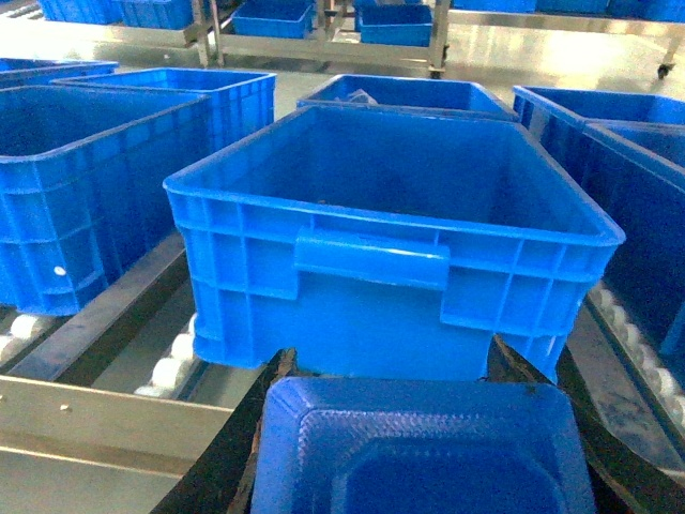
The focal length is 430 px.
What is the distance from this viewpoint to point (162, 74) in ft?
3.481

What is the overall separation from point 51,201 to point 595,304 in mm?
600

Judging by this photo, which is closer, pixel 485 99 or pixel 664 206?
pixel 664 206

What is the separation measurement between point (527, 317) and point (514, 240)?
62mm

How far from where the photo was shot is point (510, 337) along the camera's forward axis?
0.309 m

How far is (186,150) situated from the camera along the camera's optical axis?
639 millimetres

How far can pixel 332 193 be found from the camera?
0.705 meters

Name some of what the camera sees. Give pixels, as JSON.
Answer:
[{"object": "blue bin", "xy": [375, 209]}]

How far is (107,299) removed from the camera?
0.427m

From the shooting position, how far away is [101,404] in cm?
33.1

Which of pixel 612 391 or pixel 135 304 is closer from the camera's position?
pixel 612 391

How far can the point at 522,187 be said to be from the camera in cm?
50.8

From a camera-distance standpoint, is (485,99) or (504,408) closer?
(504,408)

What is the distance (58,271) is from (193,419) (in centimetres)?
21.0

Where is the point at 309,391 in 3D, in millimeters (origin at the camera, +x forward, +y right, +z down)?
(66, -6, 19)

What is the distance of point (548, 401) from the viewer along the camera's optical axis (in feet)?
0.217

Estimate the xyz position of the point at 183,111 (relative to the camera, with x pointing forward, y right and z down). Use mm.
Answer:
(617, -241, -224)

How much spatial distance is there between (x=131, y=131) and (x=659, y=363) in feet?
1.970
